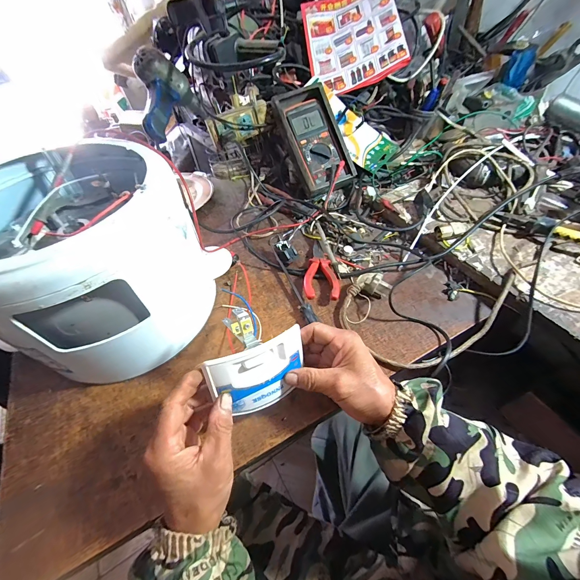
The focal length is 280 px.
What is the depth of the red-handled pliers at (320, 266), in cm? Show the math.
Edge pixels: (315, 244), (315, 297)
Physical span across the line of sight ≈ 8.7 cm
Span in the image = 297 - 244 = 53 px
Depth = focal length · physical span / span in the image = 280 · 8.7 / 53 = 46.0 cm
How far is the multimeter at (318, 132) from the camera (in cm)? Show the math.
Edge pixels: (285, 93), (324, 195)
Physical span across the line of sight ≈ 22.5 cm
Span in the image = √((324 - 285)² + (195 - 93)²) = 109 px
Depth = focal length · physical span / span in the image = 280 · 22.5 / 109 = 57.8 cm
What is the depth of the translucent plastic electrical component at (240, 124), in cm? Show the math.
Edge pixels: (207, 129), (266, 110)
Physical span across the line of sight ≈ 12.7 cm
Span in the image = √((266 - 207)² + (129 - 110)²) = 62 px
Depth = focal length · physical span / span in the image = 280 · 12.7 / 62 = 57.4 cm
